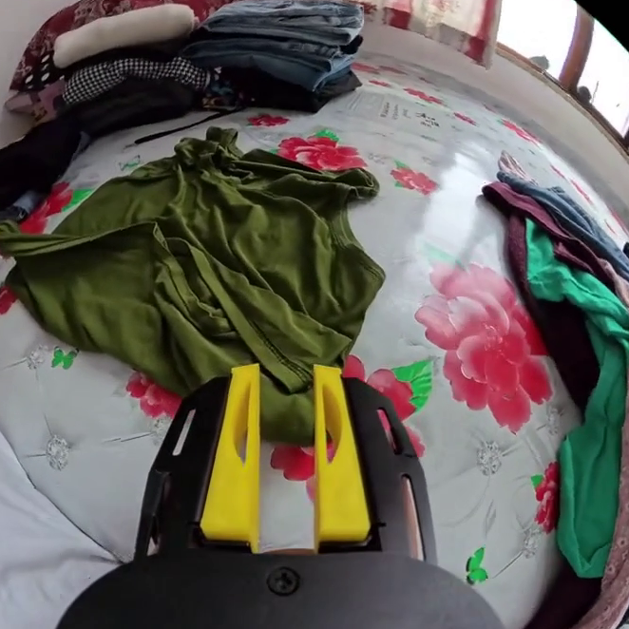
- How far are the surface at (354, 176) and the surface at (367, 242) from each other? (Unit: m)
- Estimated: 0.121 m.
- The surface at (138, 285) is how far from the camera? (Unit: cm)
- Depth: 26.8 cm.
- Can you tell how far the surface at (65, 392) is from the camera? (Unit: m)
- Roughly 0.196 m.
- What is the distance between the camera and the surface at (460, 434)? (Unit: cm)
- Somewhere near 23.3 cm.
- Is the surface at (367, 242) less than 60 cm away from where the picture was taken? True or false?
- true
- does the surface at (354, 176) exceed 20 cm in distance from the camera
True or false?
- true
